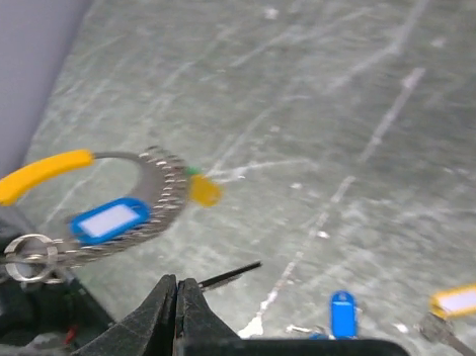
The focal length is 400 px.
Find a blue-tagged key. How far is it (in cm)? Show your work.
Pixel: (343, 304)
Edge pixels: (330, 316), (355, 313)
Size in the image = sqrt((355 - 330)^2 + (316 - 313)^2) = 25 px
Actual size ≈ 2.3 cm
Depth = focal length * actual size / size in the image = 400 * 2.3 / 25 = 36.8 cm
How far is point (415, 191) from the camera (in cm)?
35.9
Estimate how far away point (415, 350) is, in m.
0.350
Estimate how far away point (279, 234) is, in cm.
42.9
